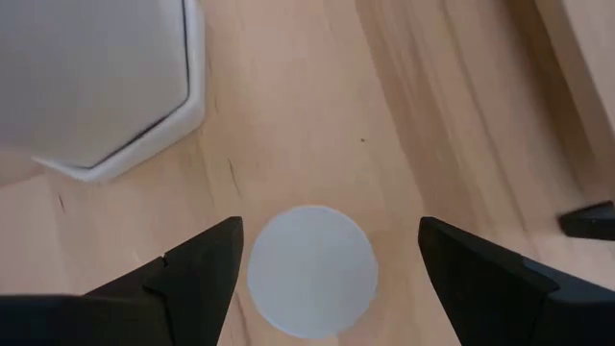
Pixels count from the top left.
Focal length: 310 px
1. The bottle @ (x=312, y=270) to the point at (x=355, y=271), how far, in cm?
1.5cm.
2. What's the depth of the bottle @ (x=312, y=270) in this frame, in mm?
107mm.
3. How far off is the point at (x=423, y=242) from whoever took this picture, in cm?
10.5cm.
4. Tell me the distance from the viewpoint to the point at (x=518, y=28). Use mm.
185mm.
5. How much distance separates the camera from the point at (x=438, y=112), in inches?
7.1in.
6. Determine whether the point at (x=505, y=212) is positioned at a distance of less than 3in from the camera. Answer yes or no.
No.
